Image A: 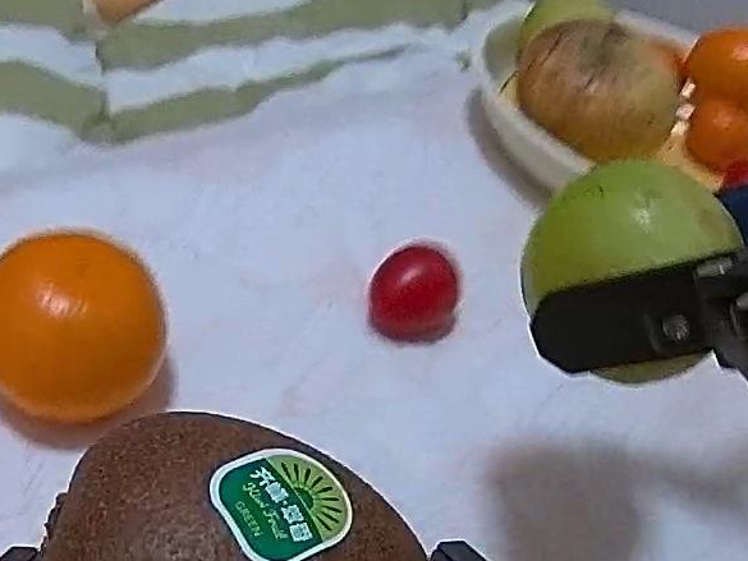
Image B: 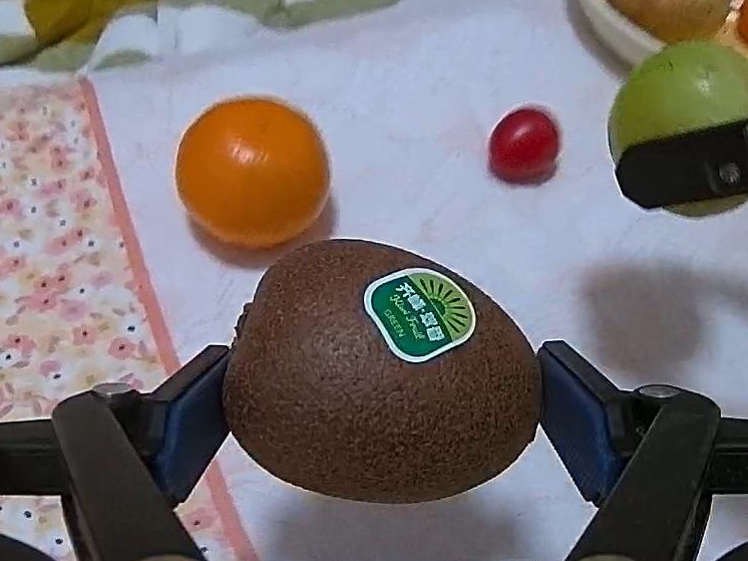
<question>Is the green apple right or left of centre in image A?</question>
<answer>right</answer>
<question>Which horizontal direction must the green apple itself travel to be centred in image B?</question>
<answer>left</answer>
